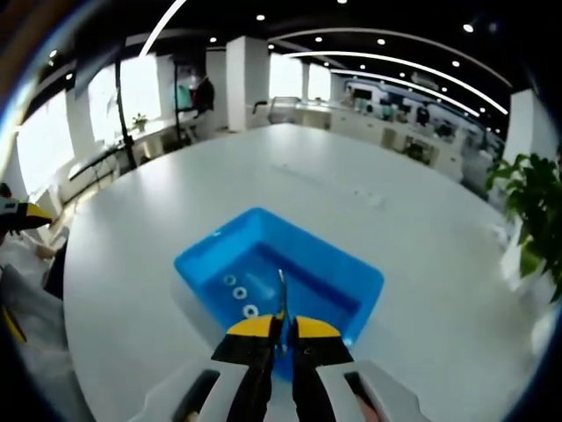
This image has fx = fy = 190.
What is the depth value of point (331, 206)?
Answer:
About 32.9 cm from the camera.
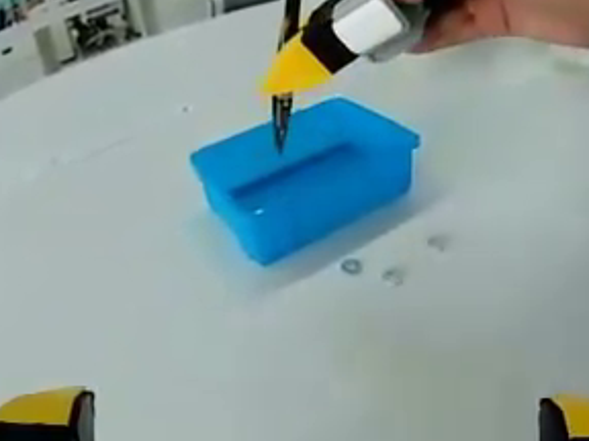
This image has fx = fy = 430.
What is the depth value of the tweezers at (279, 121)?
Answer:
About 26.7 cm from the camera.
